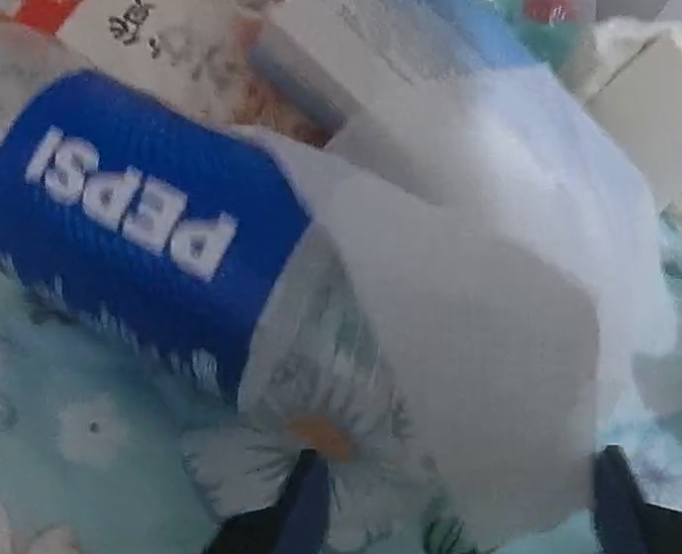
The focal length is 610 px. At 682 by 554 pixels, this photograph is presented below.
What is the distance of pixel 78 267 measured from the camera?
12.1cm

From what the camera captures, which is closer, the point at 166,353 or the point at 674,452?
the point at 166,353

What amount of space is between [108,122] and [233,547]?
0.092 metres

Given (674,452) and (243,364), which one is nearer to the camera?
(243,364)

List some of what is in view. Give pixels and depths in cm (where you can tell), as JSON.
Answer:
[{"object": "thin white sheet", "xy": [488, 327]}, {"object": "clear Pepsi bottle", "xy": [132, 218]}, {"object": "blue-and-white box", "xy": [400, 30], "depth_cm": 18.3}]

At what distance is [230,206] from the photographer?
0.390ft

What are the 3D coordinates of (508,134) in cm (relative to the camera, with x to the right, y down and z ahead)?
(5.3, -4.7, 18.7)

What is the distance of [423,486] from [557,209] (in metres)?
0.098

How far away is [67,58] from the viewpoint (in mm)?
209

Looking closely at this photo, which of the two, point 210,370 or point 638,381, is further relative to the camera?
point 638,381

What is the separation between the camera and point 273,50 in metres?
0.180

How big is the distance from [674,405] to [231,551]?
0.186 m

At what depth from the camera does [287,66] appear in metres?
0.181

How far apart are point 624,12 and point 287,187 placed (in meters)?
1.551

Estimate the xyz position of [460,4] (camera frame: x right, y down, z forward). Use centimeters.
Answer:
(3.8, -9.5, 19.4)

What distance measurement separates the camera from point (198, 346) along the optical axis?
0.387 ft

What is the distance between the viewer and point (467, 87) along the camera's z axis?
7.32 inches

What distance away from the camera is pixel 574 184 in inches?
7.64
